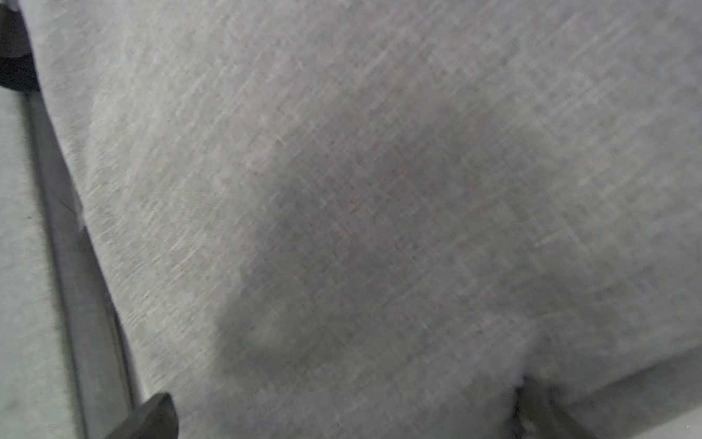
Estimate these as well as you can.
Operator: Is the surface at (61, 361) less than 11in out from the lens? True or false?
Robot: true
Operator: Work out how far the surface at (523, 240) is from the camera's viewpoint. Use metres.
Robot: 0.088m
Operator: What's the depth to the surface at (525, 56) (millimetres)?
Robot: 80mm
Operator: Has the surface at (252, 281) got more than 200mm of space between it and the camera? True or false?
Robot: false
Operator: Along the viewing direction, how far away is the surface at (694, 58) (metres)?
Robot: 0.071m
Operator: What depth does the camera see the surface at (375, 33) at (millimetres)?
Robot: 90mm
